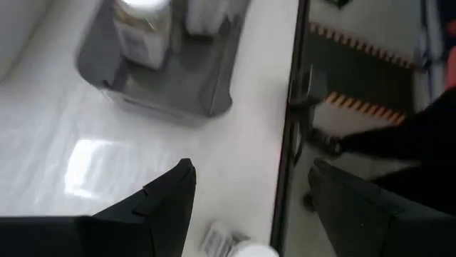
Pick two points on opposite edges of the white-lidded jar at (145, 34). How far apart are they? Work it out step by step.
Real size ≈ 4.9 cm
Opposite edges: (118, 34), (169, 34)
Size in the image = 169 - 118 = 51 px
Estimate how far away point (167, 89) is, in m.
0.289
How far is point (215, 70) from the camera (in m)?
0.314
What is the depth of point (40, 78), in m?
0.251
